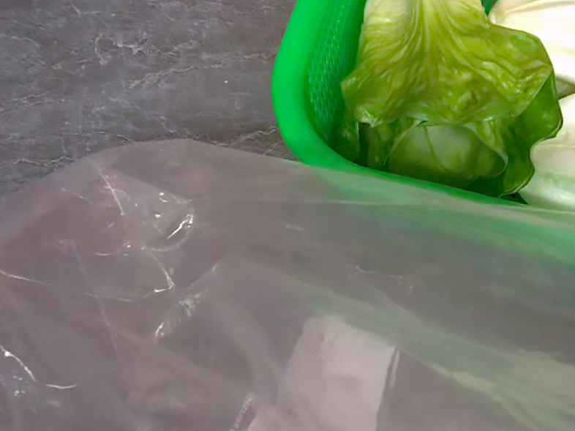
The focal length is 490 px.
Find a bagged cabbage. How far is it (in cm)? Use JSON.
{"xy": [451, 85], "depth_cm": 26.6}
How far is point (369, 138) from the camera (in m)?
0.287
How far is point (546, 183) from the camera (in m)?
0.311
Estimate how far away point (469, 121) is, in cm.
25.8
